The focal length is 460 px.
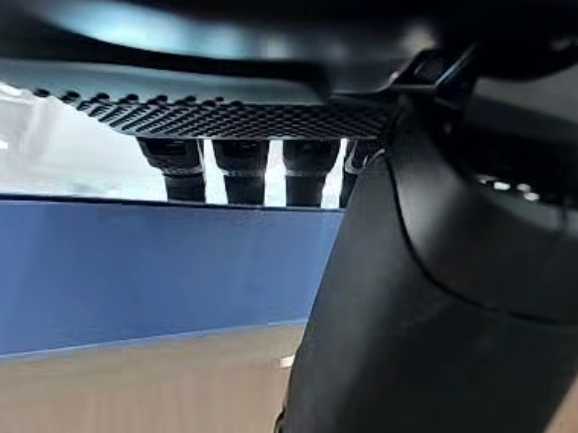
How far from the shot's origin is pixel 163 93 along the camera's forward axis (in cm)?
6.7

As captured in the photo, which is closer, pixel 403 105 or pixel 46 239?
pixel 403 105

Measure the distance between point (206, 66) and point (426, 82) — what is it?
0.089ft

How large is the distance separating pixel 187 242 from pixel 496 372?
0.071 m

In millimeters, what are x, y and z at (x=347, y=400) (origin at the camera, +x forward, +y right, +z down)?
(66, 8, 26)

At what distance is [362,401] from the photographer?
0.064 meters

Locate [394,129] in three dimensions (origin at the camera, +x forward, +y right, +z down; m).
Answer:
(0.062, 0.014, -0.012)

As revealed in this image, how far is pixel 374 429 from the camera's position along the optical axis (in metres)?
0.065

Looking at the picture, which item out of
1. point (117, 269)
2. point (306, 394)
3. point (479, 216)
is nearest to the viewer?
point (479, 216)

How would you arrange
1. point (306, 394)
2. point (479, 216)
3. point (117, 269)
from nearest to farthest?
point (479, 216) → point (306, 394) → point (117, 269)

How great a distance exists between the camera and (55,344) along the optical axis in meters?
0.094

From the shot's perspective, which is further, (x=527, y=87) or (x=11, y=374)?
(x=11, y=374)

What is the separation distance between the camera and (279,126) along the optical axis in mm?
84

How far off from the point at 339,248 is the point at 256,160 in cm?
5.8

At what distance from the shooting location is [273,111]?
0.075m

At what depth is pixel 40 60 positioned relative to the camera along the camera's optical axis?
0.056m

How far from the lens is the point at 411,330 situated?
5.8cm

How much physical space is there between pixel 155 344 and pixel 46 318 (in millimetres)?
25

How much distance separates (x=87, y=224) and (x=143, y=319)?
2.4 centimetres

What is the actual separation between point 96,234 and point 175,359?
0.037 meters

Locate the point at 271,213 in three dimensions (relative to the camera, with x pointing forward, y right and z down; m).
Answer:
(0.115, -0.004, -0.001)

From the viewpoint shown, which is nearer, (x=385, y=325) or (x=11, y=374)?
(x=385, y=325)

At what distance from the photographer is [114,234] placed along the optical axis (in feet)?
0.330
